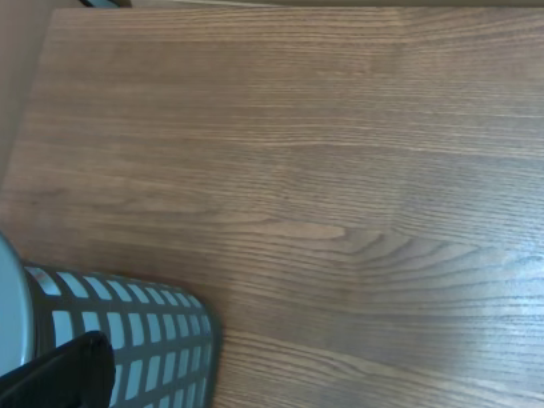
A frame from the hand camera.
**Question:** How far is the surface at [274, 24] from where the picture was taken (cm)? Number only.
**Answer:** 52.2

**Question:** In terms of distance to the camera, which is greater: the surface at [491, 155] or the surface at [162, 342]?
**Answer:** surface at [491, 155]

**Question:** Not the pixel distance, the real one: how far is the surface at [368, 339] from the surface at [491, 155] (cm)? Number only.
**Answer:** 21.7

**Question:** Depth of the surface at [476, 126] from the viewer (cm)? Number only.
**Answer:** 41.1

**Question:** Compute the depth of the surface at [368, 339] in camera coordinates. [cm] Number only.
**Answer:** 41.0

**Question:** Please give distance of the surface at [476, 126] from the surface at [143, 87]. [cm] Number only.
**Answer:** 40.5

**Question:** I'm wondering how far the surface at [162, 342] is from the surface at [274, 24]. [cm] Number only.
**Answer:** 37.7

